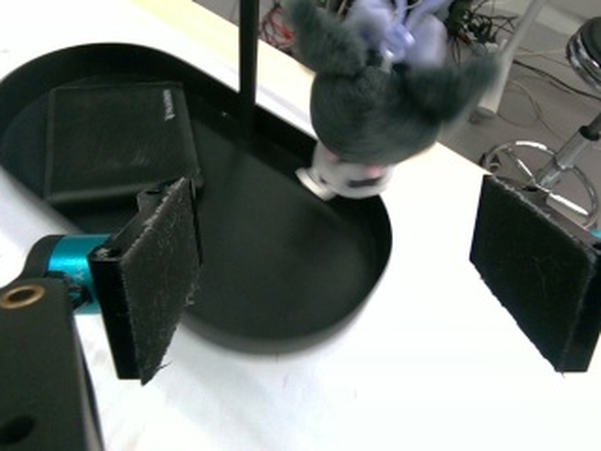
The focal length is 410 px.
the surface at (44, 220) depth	26.2 cm.
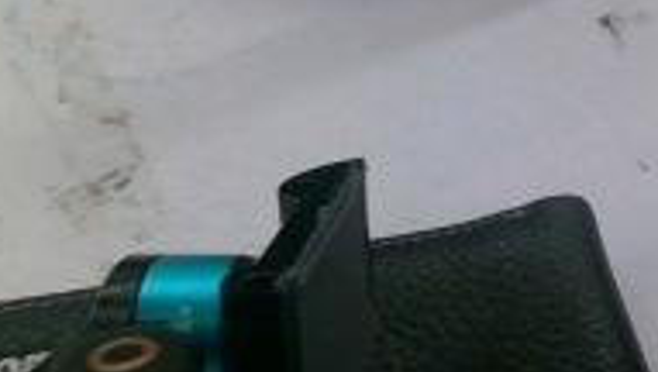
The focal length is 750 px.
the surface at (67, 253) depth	15.5 cm.
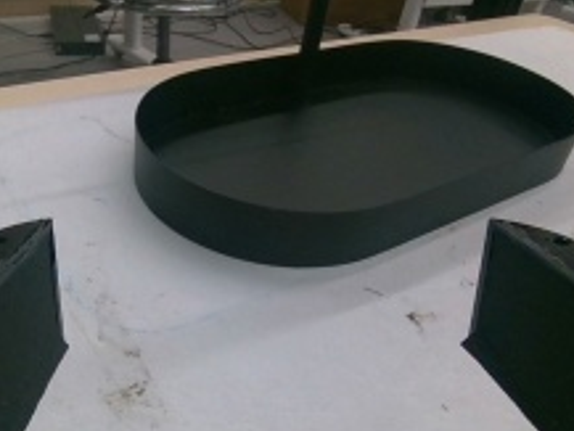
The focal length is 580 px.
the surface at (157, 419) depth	18.3 cm.
